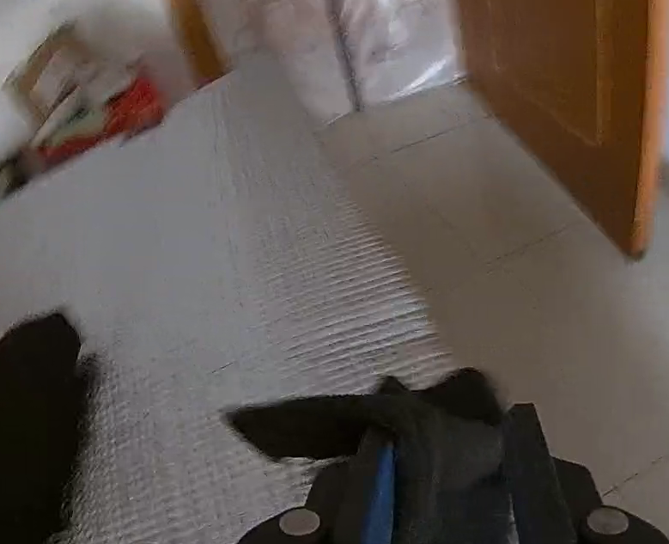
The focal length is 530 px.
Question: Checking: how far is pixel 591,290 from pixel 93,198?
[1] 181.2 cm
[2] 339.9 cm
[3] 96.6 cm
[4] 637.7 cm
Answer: 3

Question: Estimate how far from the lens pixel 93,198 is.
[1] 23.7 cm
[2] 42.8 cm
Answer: 2

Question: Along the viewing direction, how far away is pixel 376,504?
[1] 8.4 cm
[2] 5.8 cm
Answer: 1

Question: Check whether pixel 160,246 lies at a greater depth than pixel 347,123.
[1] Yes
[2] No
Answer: 2

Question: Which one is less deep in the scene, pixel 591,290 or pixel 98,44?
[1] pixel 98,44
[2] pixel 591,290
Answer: 2

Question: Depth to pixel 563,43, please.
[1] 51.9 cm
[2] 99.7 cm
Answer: 2

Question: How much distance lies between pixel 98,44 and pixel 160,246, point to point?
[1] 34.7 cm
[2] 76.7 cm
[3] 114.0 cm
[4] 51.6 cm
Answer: 3

